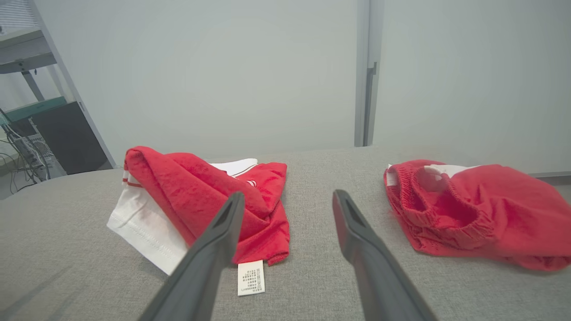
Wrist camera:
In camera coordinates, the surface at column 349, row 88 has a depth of 69.5 cm.
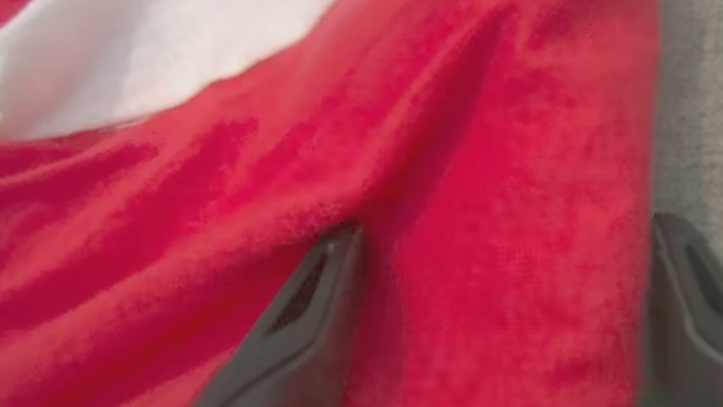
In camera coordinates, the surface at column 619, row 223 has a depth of 8.0 cm.
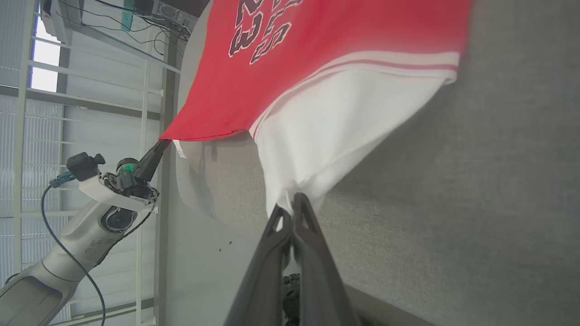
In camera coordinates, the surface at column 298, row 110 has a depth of 16.9 cm.
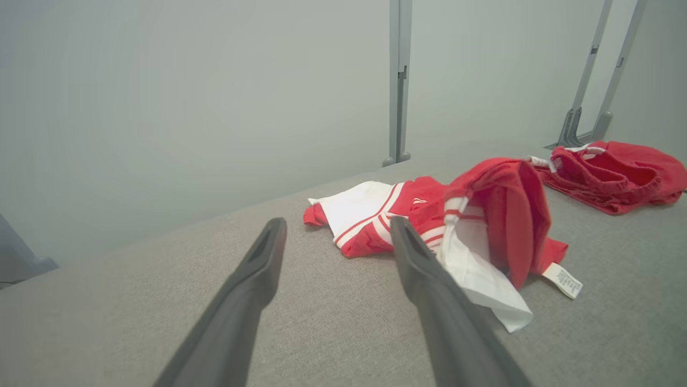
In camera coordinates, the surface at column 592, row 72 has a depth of 105.8 cm.
